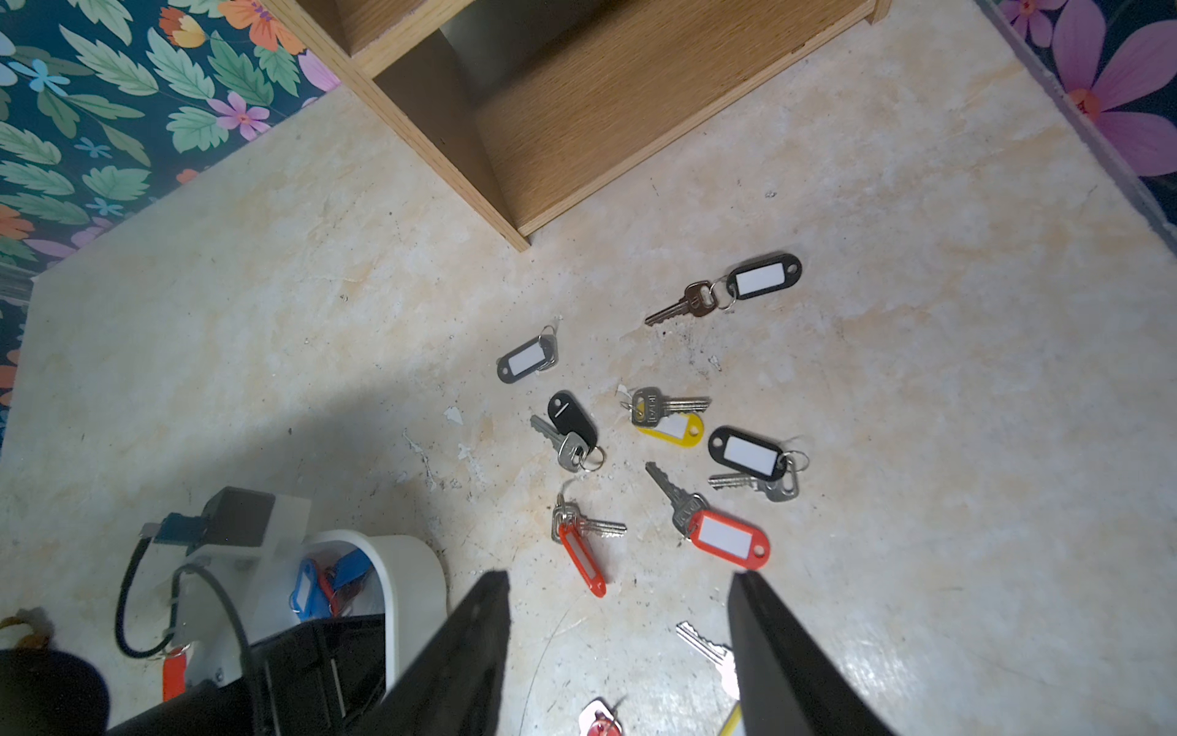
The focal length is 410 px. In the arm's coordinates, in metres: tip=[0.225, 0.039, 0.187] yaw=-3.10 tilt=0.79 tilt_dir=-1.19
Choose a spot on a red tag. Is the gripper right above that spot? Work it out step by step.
Red tag: pixel (721, 535)
Going straight down, the gripper lands at: (699, 525)
Error right in the picture ≈ 0.013 m
Error up in the picture ≈ -0.005 m
Picture right, in the arm's axes = (cos(yaw), sin(yaw)) = (cos(-3.10), sin(-3.10)) = (-0.999, -0.042)
Picture up, in the arm's axes = (-sin(yaw), cos(yaw)) = (0.042, -0.999)
Move = error right × picture right + error up × picture up = 0.013 × (-0.999, -0.042) + (-0.005) × (0.042, -0.999) = (-0.013, 0.004) m
Goal = tip + move = (0.225, 0.039) + (-0.013, 0.004) = (0.212, 0.043) m
Distance to move = √((-0.013)² + 0.004²) = 0.014 m
Lined up (within 0.02 m)? 0.014 < 0.02, so yes
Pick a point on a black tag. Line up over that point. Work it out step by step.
Black tag: pixel (570, 420)
Going straight down, the gripper lands at: (699, 525)
Error right in the picture ≈ -0.088 m
Error up in the picture ≈ 0.064 m
Picture right, in the arm's axes = (cos(yaw), sin(yaw)) = (cos(-3.10), sin(-3.10)) = (-0.999, -0.042)
Picture up, in the arm's axes = (-sin(yaw), cos(yaw)) = (0.042, -0.999)
Move = error right × picture right + error up × picture up = -0.088 × (-0.999, -0.042) + 0.064 × (0.042, -0.999) = (0.091, -0.060) m
Goal = tip + move = (0.225, 0.039) + (0.091, -0.060) = (0.316, -0.021) m
Distance to move = √(0.091² + (-0.060)²) = 0.109 m
Lined up before the move (within 0.02 m)? 0.109 ≥ 0.02, so no
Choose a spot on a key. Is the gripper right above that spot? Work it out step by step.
Key: pixel (651, 405)
Going straight down, the gripper lands at: (699, 525)
Error right in the picture ≈ -0.029 m
Error up in the picture ≈ 0.072 m
Picture right, in the arm's axes = (cos(yaw), sin(yaw)) = (cos(-3.10), sin(-3.10)) = (-0.999, -0.042)
Picture up, in the arm's axes = (-sin(yaw), cos(yaw)) = (0.042, -0.999)
Move = error right × picture right + error up × picture up = -0.029 × (-0.999, -0.042) + 0.072 × (0.042, -0.999) = (0.032, -0.071) m
Goal = tip + move = (0.225, 0.039) + (0.032, -0.071) = (0.257, -0.032) m
Distance to move = √(0.032² + (-0.071)²) = 0.078 m
Lined up (within 0.02 m)? 0.078 ≥ 0.02, so no
